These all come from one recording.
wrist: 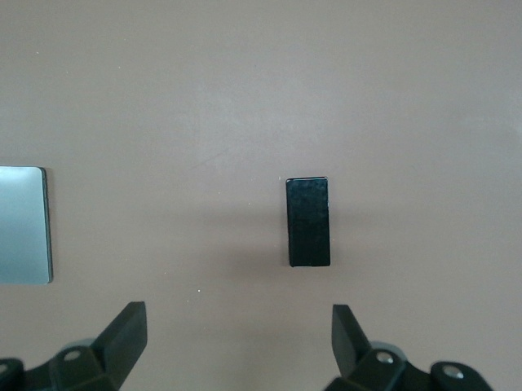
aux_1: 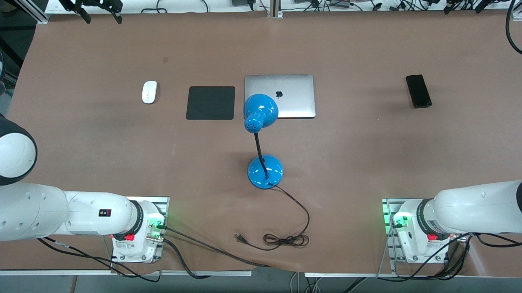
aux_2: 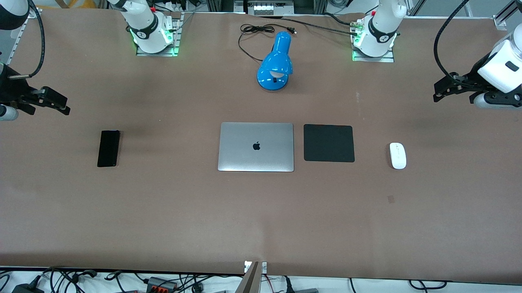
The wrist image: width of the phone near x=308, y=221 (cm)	7.1
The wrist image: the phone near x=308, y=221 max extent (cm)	15.4
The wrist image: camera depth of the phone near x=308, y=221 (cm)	54.5
